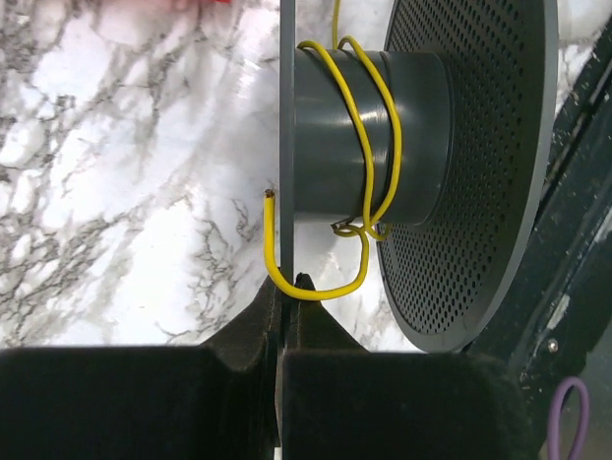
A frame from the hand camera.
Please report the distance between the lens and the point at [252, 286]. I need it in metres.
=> 0.31 metres
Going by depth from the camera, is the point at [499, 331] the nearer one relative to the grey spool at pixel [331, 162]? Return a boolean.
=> false
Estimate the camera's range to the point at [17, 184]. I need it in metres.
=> 0.27 metres
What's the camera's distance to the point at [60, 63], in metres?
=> 0.27 metres
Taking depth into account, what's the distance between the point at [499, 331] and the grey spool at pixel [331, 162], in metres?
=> 0.30 metres
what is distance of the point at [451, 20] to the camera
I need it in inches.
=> 6 inches
